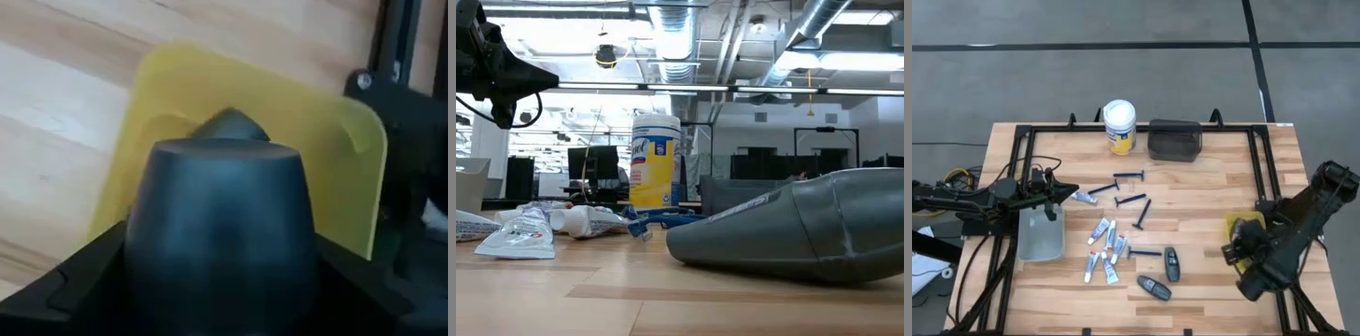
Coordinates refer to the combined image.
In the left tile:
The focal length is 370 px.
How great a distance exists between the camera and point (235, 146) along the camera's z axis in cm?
8.9

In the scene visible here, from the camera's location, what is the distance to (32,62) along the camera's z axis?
0.216 meters

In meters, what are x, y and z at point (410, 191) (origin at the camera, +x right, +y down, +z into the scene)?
(0.097, 0.012, 0.210)

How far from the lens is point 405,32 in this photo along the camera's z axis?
27.5 centimetres

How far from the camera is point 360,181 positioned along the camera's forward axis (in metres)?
0.202

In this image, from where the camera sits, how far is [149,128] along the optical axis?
227mm

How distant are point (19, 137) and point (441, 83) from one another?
291 mm

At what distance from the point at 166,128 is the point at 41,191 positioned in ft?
0.274

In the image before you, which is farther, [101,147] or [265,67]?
[265,67]

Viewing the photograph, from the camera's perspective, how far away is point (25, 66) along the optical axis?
0.215 meters

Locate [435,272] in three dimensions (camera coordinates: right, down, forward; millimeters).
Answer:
(122, 62, 235)

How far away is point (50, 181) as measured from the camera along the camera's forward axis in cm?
20.5

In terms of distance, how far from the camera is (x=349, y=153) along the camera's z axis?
8.41 inches

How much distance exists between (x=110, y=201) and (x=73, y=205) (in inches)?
0.86

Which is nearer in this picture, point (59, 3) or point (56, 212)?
point (56, 212)

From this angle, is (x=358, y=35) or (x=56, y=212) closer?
(x=56, y=212)

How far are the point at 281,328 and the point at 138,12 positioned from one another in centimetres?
22.7
